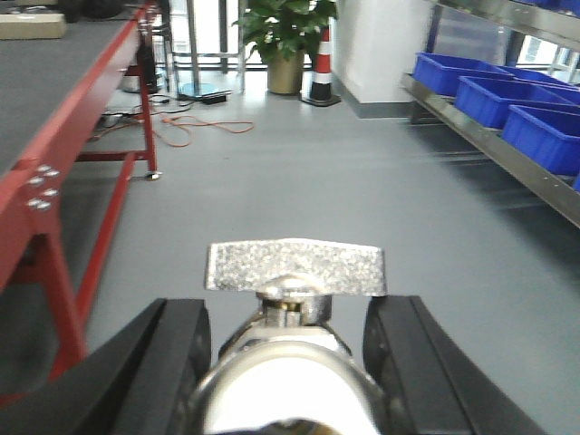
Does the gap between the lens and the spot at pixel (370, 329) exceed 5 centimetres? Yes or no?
Yes.
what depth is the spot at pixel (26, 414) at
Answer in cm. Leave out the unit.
7.2
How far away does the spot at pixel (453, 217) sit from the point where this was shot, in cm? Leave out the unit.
216.1
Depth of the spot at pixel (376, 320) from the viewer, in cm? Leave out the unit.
10.6
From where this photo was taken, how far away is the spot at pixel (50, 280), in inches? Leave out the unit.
37.4
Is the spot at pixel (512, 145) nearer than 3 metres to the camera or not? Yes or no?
Yes.
